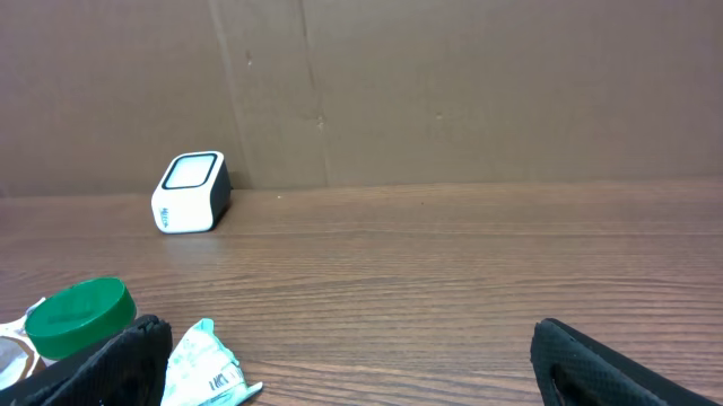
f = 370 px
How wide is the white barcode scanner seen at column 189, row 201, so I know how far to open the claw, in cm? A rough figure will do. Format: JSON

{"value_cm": 11}

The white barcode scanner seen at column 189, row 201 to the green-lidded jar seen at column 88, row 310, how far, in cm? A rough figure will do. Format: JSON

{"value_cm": 27}

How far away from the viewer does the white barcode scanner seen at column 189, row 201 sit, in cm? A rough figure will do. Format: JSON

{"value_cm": 53}

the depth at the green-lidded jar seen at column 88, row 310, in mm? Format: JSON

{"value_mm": 274}

